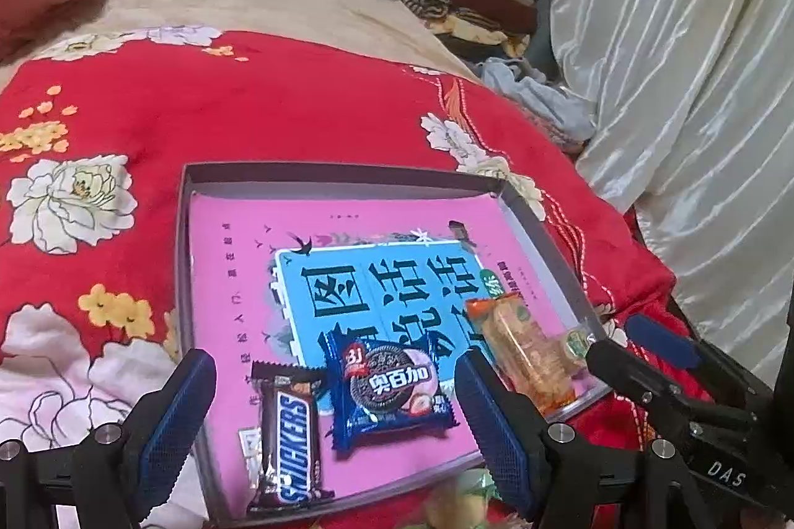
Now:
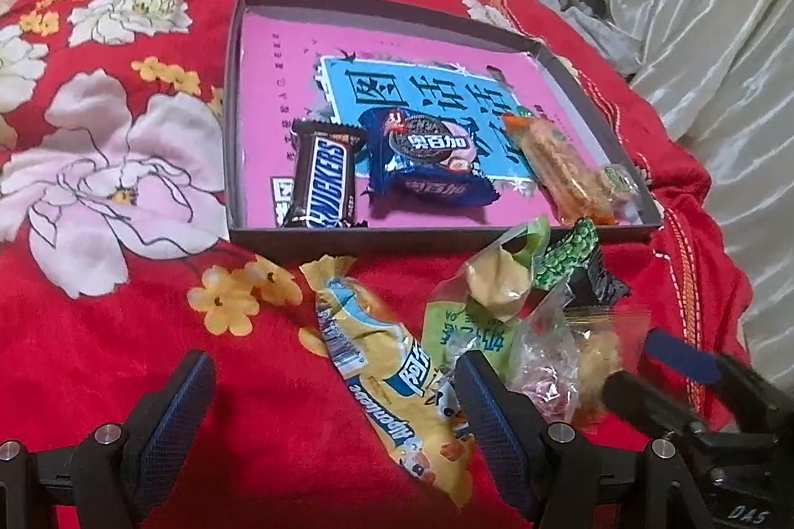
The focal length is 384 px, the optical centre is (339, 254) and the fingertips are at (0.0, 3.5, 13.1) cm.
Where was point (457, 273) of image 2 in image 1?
[416, 510]
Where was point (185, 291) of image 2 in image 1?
out of view
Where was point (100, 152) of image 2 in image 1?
[63, 379]
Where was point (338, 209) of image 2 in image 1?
[305, 478]
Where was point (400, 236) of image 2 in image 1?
[364, 499]
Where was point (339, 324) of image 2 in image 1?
out of view
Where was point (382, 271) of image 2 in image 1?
[349, 522]
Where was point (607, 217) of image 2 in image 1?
[566, 398]
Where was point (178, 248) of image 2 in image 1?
out of view
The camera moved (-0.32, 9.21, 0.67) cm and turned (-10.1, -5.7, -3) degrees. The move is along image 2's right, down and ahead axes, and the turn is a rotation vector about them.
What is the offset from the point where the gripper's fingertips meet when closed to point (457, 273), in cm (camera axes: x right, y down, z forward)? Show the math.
Match in image 1: (416, 510)
Lens distortion: too large to triangulate
Depth ≈ 16.8 cm
Right of the camera ≈ 5.3 cm
Down from the camera ≈ 0.9 cm
Offset = (right, down, depth) − fingertips = (5.3, 0.9, 16.8) − (0.0, 3.5, 13.1) = (5.3, -2.6, 3.7) cm
Between the fingers? no
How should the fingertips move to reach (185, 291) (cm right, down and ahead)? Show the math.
Match in image 1: out of view, so can't triangulate
Depth ≈ 13.8 cm
Right of the camera ≈ -5.9 cm
Down from the camera ≈ 1.4 cm
Offset = (right, down, depth) − fingertips = (-5.9, 1.4, 13.8) − (0.0, 3.5, 13.1) = (-5.9, -2.1, 0.7) cm
Between the fingers? no
